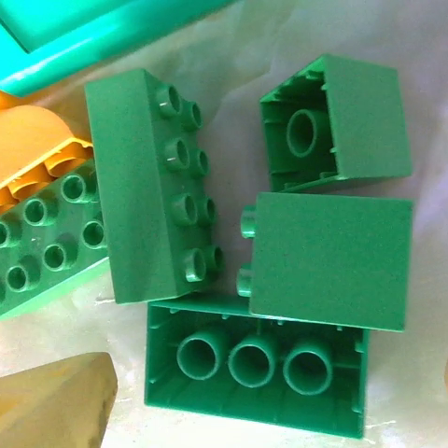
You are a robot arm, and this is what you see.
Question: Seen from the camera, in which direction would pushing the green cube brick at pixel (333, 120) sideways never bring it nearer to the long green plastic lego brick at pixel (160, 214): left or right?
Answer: right

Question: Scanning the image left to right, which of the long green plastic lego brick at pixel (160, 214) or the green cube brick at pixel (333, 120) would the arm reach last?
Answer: the green cube brick

